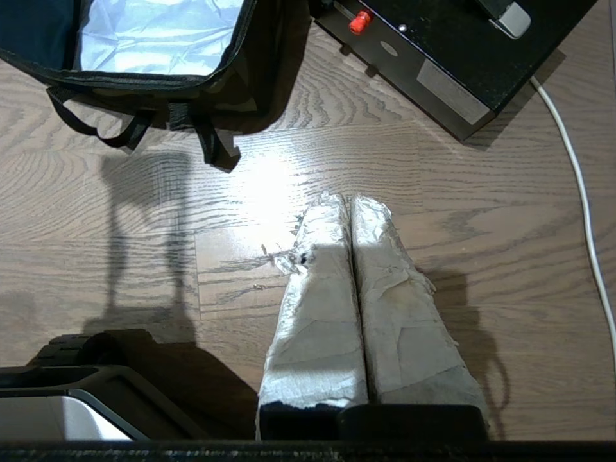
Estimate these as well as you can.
[request] How far into the scene is the spot at pixel (219,163), counting from the camera? In cm, please. Roughly is fine. Just the number.
[reply] 60
[request] Camera-to-spot at pixel (197,231) range? In cm, please. Roughly is fine. Just the number.
[reply] 60
[request] From the camera, how far is the spot at pixel (232,342)? In cm, please. Roughly is fine. Just the number.
[reply] 59
[request] Determine whether the spot at pixel (339,93) is located at a distance greater than 100 cm from the camera. Reply YES or NO.
[reply] NO
[request] Range to the spot at pixel (575,81)? In cm, please. Roughly is fine. Just the number.
[reply] 57
[request] What's the range from the camera to the spot at pixel (282,130)? In cm, please. Roughly is fine. Just the number.
[reply] 60
[request] How far away does the spot at pixel (410,208) sit from the point where this was shot? In cm, please. Roughly is fine. Just the number.
[reply] 58
